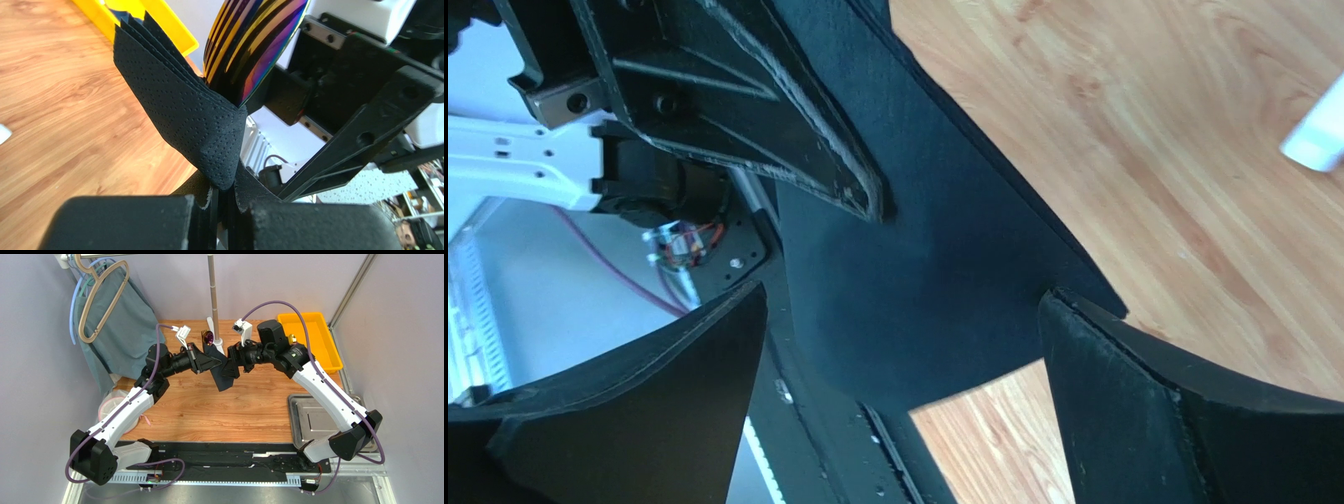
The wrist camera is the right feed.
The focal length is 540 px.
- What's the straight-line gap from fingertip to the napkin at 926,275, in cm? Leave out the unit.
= 1.1
